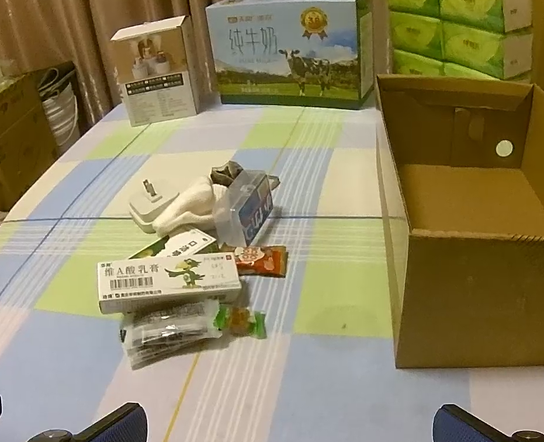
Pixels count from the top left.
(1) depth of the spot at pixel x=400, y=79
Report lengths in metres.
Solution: 0.499 m
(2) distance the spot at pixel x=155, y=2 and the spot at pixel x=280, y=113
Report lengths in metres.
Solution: 1.117 m
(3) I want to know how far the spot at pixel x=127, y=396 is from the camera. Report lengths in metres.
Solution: 0.323 m
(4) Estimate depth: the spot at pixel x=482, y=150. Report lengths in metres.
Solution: 0.534 m
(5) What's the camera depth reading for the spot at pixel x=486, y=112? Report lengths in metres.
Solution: 0.502 m
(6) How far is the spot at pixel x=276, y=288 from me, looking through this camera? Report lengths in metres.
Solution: 0.409 m
